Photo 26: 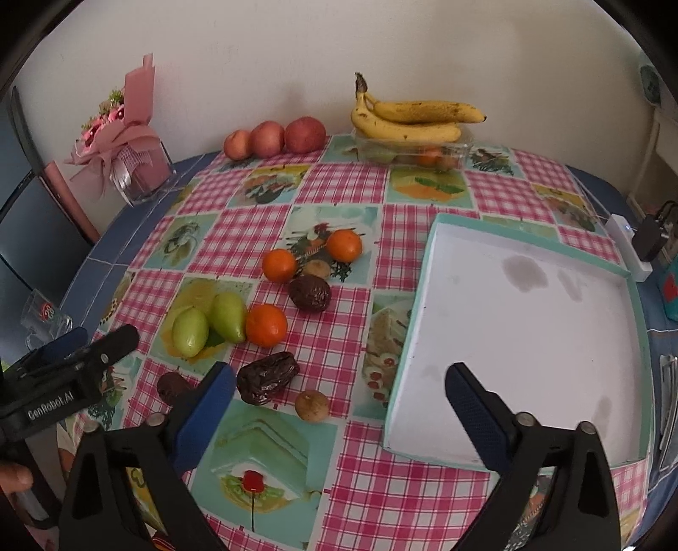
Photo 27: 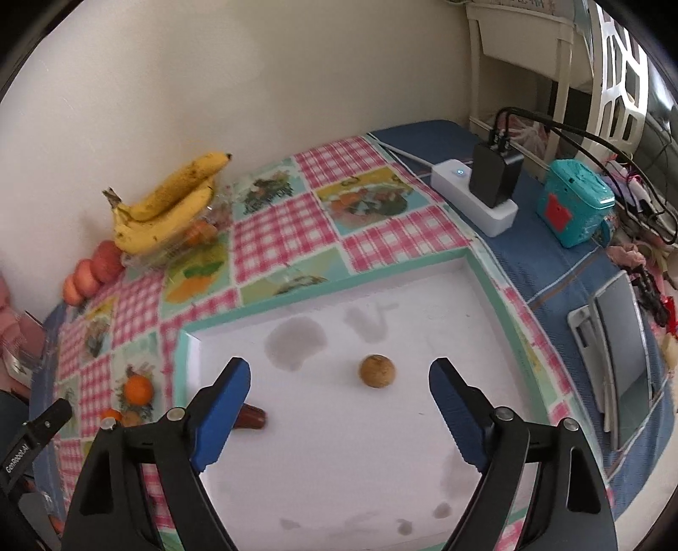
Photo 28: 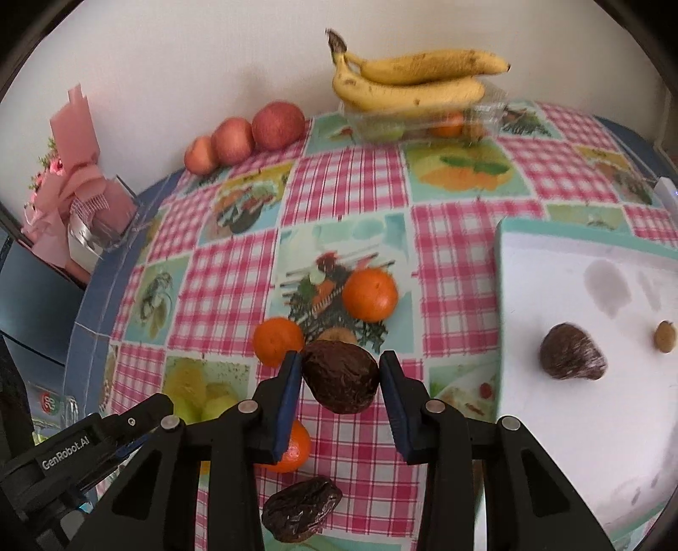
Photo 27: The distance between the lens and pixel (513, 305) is 20.4cm.
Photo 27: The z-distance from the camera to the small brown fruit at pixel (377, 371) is 17.8cm.
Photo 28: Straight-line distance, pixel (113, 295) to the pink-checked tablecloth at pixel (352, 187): 41.9cm.
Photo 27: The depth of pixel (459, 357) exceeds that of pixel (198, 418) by 12.5cm.
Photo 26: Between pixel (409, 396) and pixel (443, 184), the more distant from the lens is pixel (443, 184).
